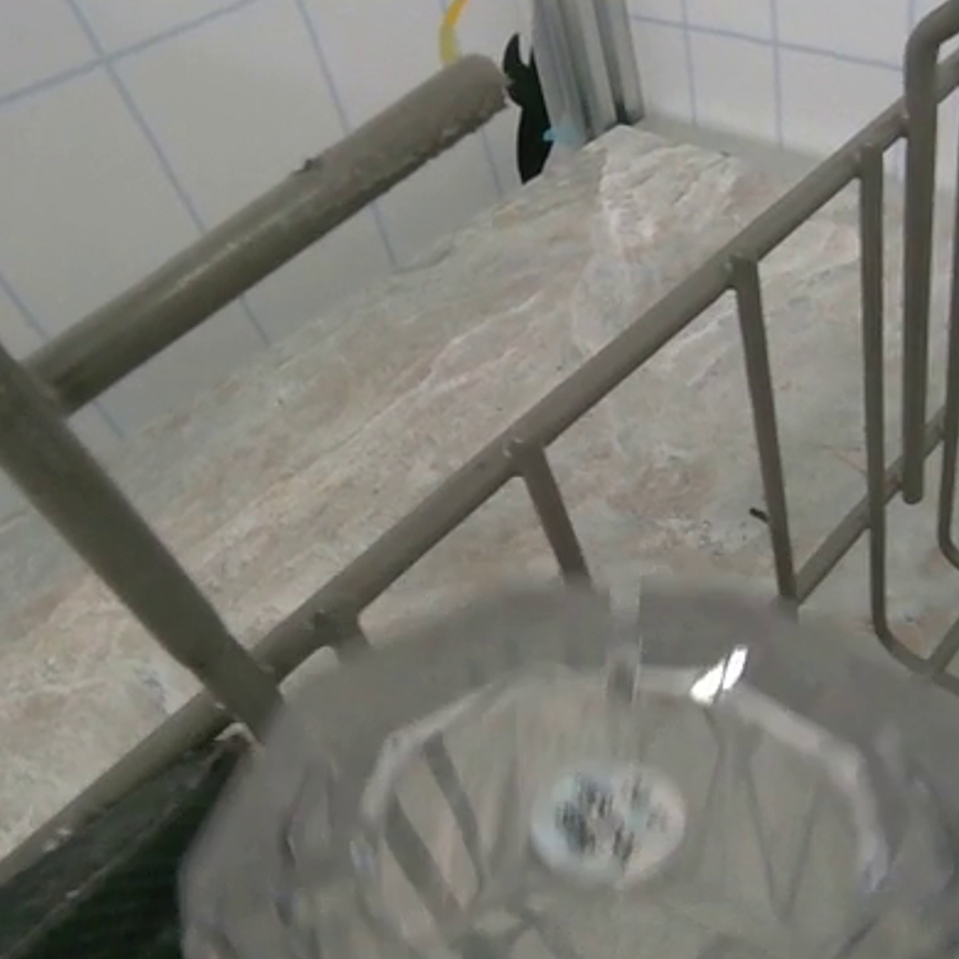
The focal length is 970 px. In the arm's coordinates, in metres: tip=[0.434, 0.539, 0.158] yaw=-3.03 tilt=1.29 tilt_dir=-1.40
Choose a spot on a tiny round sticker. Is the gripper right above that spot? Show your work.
Tiny round sticker: pixel (611, 820)
Going straight down, the gripper lands at: (627, 831)
Offset right in the image ≈ -0.002 m
Offset up in the image ≈ 0.001 m
Image right, in the arm's axes = (cos(yaw), sin(yaw)) = (cos(-3.03), sin(-3.03)) = (-0.994, -0.111)
Image up, in the arm's axes = (-sin(yaw), cos(yaw)) = (0.111, -0.994)
Move = offset right × image right + offset up × image up = -0.002 × (-0.994, -0.111) + 0.001 × (0.111, -0.994) = (0.002, -0.001) m
Goal = tip + move = (0.434, 0.539) + (0.002, -0.001) = (0.436, 0.538) m
Length of the move = √(0.002² + (-0.001)²) = 0.002 m
Lined up (within 0.02 m)? 0.002 < 0.02, so yes
